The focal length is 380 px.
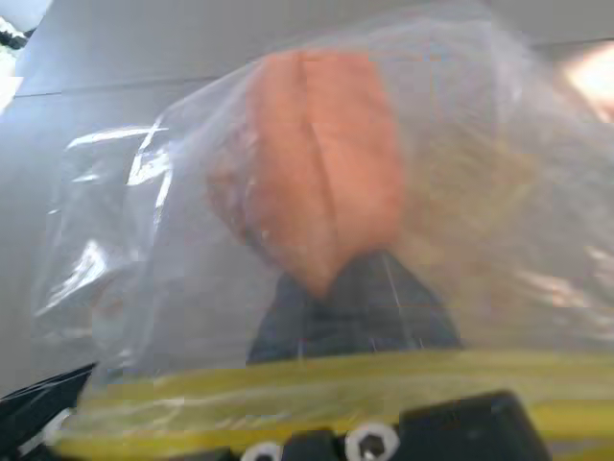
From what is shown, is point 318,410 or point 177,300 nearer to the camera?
point 318,410

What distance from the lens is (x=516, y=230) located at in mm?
148

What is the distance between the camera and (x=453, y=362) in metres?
0.097

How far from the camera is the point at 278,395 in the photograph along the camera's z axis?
0.309 feet

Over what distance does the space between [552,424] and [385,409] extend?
3.6 centimetres

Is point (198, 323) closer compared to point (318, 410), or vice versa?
point (318, 410)

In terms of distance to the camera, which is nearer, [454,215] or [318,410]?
[318,410]

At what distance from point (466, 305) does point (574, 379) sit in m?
0.051

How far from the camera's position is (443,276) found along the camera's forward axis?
146mm

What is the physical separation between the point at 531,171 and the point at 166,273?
16.9cm

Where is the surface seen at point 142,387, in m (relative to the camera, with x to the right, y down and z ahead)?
(-0.045, 0.044, 0.106)

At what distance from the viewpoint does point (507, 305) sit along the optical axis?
0.444 ft

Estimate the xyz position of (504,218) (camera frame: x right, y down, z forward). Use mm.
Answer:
(81, -5, 151)

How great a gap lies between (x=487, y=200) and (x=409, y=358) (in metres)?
0.089

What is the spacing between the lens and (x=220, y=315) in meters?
0.160

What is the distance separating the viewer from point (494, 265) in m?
0.143

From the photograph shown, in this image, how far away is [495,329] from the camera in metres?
0.132

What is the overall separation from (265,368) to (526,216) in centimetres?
11.9

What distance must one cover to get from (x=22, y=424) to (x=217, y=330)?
69mm

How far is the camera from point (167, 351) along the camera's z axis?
0.158m

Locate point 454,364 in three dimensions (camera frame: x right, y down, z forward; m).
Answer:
(0.039, 0.034, 0.096)
